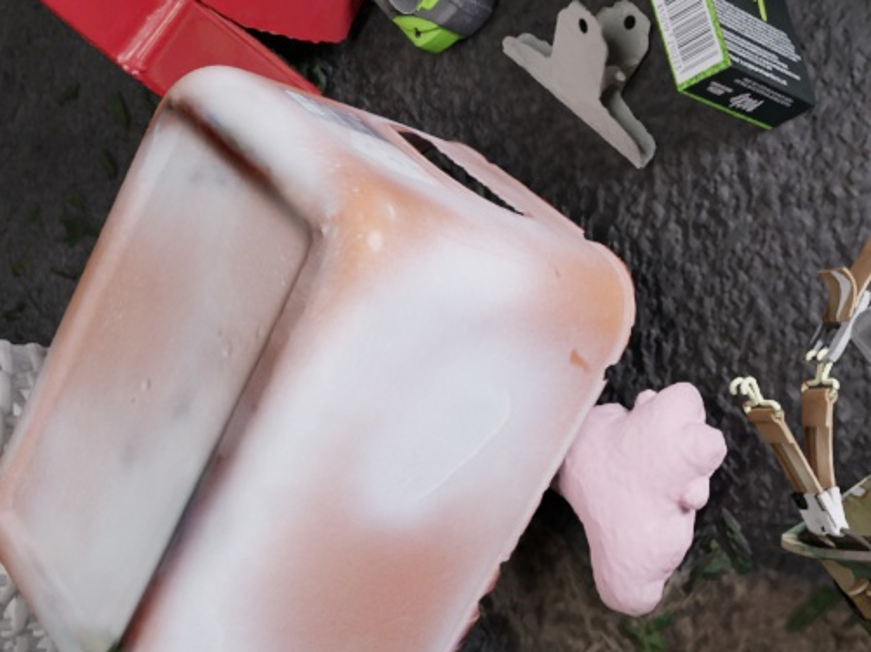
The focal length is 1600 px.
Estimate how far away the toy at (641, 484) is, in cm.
69.8
